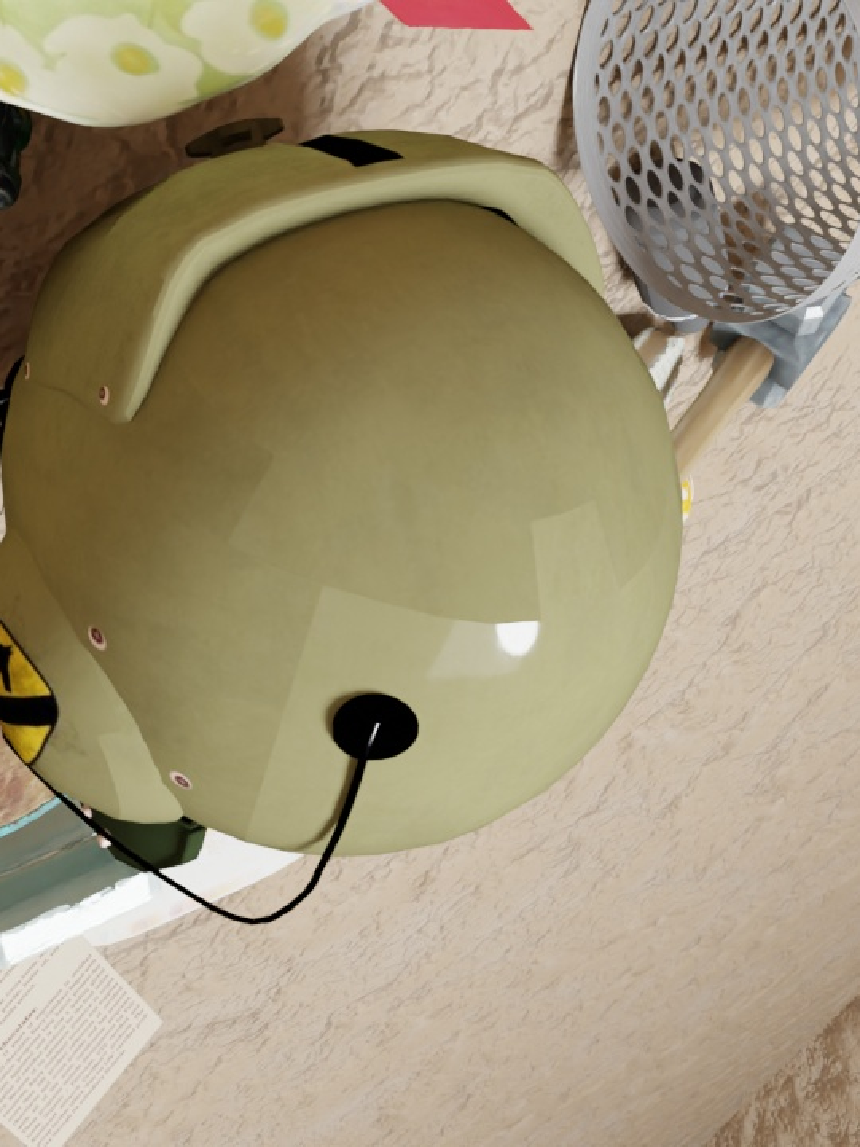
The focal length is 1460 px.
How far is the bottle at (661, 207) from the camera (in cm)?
71.5
